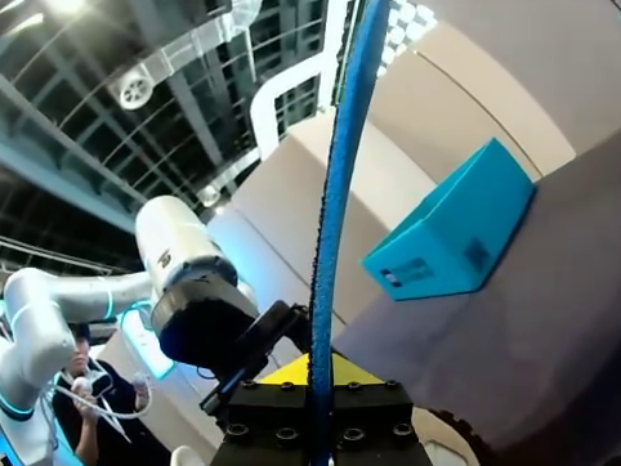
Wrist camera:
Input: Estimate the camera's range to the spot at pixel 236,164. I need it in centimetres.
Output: 631.9
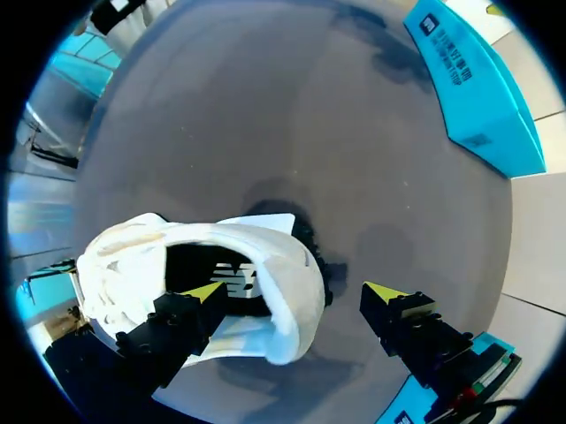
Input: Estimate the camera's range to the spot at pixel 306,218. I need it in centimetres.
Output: 17.9
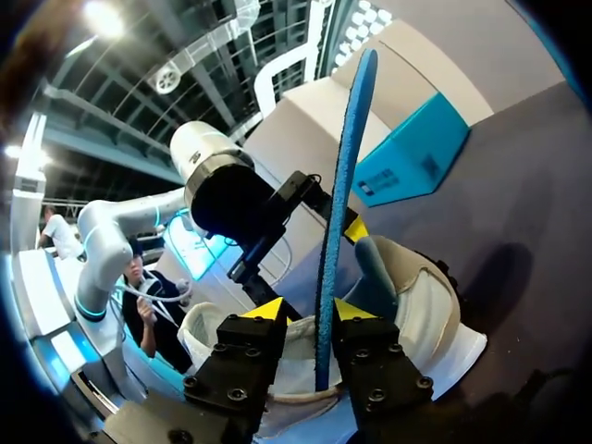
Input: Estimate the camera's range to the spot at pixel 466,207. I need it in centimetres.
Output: 21.5
